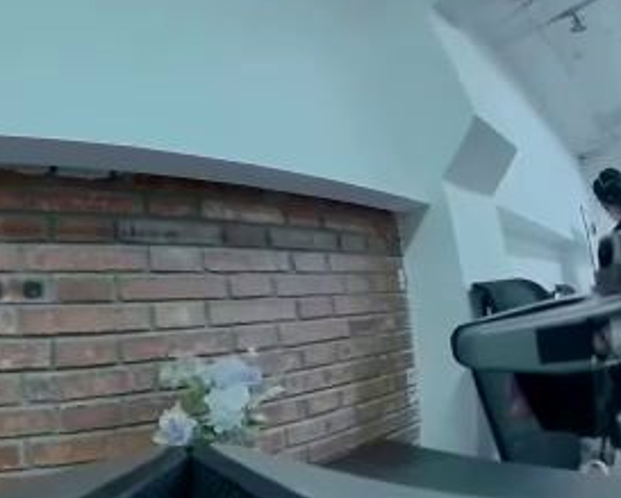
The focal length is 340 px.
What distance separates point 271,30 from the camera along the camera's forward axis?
2.564ft

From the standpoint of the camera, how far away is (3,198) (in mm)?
426

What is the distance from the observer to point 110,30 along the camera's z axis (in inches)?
19.63

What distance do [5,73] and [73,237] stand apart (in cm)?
30.7

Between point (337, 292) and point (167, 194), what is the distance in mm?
500

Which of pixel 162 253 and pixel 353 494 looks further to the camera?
pixel 162 253

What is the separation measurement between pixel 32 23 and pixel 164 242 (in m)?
0.482

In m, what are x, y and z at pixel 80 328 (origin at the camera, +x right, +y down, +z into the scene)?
(-0.378, 0.138, 0.478)

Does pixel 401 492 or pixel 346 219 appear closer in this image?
pixel 401 492

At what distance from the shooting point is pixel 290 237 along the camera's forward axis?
2.794ft

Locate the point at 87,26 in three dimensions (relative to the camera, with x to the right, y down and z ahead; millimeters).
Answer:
(-362, -421, 470)

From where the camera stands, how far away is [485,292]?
3.330 ft

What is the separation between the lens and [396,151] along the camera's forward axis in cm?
101.4

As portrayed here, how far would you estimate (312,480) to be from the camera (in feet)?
0.287

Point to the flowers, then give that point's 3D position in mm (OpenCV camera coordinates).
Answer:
(210, 396), at (-142, 230, 487)

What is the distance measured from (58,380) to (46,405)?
48mm

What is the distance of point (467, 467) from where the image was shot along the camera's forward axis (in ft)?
2.298

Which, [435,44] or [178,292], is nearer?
[178,292]
